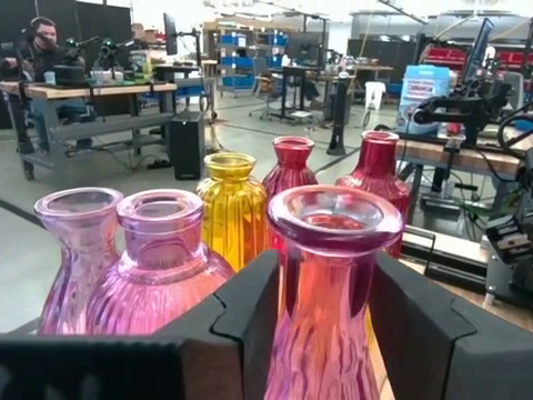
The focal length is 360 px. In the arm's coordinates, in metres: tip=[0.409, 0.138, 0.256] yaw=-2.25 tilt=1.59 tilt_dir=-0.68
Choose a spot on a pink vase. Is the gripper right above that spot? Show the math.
Pink vase: at (328, 300)
Spot straight below the gripper: (327, 265)
Gap right in the picture ≈ -0.001 m
Gap up in the picture ≈ -0.016 m
Picture right, in the arm's axes = (cos(yaw), sin(yaw)) = (cos(-2.25), sin(-2.25)) = (-0.628, -0.778)
Picture up, in the arm's axes = (-sin(yaw), cos(yaw)) = (0.778, -0.628)
Move = gap right · picture right + gap up · picture up = -0.001 · (-0.628, -0.778) + (-0.016) · (0.778, -0.628) = (-0.012, 0.011) m
Goal = tip + move = (0.409, 0.138) + (-0.012, 0.011) = (0.397, 0.149) m
Distance to move = √((-0.012)² + 0.011²) = 0.016 m
Lined up (within 0.02 m)? 0.016 < 0.02, so yes
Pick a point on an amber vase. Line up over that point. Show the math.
Amber vase: at (232, 206)
Spot straight below the gripper: (327, 265)
Gap right in the picture ≈ -0.051 m
Gap up in the picture ≈ 0.131 m
Picture right, in the arm's axes = (cos(yaw), sin(yaw)) = (cos(-2.25), sin(-2.25)) = (-0.628, -0.778)
Picture up, in the arm's axes = (-sin(yaw), cos(yaw)) = (0.778, -0.628)
Move = gap right · picture right + gap up · picture up = -0.051 · (-0.628, -0.778) + 0.131 · (0.778, -0.628) = (0.134, -0.043) m
Goal = tip + move = (0.409, 0.138) + (0.134, -0.043) = (0.543, 0.095) m
Distance to move = √(0.134² + (-0.043)²) = 0.141 m
Lined up to begin with (within 0.02 m)? 0.141 ≥ 0.02, so no
